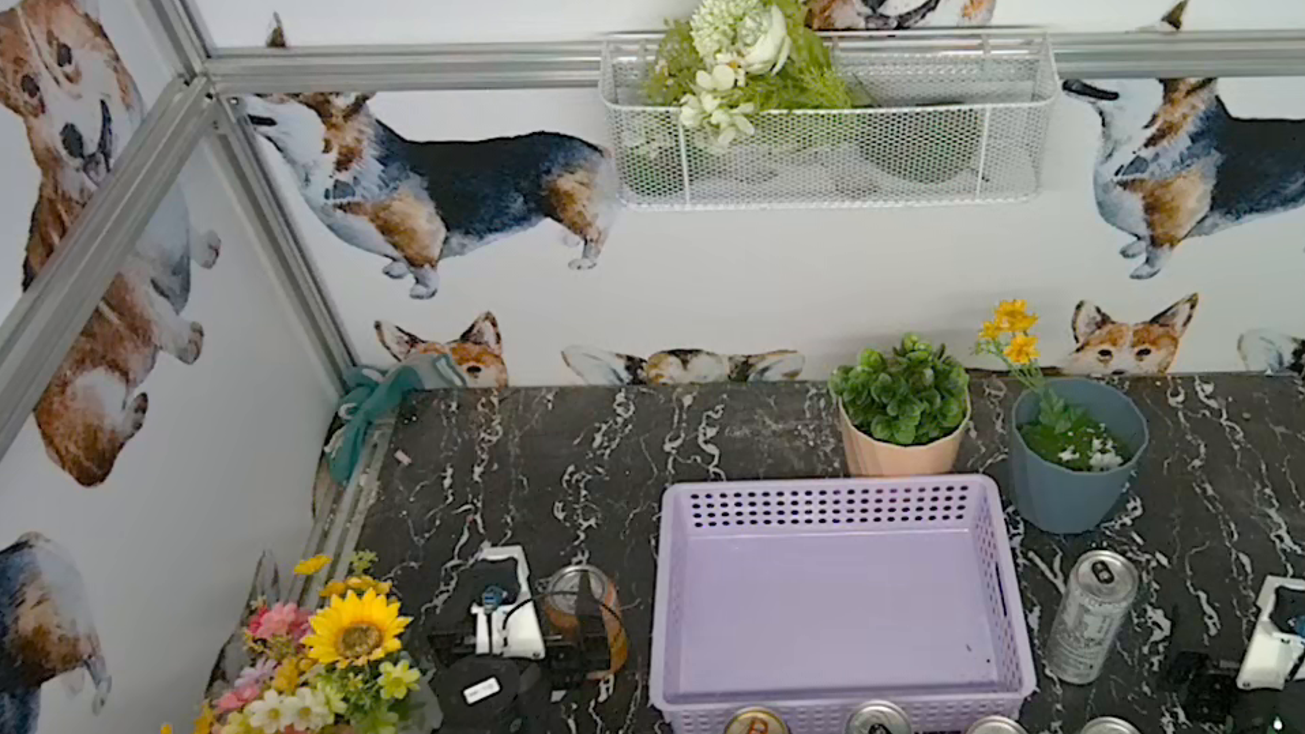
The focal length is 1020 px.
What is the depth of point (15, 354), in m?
0.69
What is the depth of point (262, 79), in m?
0.94
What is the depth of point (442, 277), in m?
1.15
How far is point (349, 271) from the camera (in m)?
1.14
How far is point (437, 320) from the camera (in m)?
1.19
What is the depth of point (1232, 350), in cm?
126.9
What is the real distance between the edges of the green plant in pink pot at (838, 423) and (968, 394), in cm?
13.8
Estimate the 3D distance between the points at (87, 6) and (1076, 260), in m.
0.95
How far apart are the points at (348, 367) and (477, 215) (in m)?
0.27
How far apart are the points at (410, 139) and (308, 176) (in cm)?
11.8
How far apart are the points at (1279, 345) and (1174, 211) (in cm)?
27.4
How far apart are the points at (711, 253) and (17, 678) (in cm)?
73.1
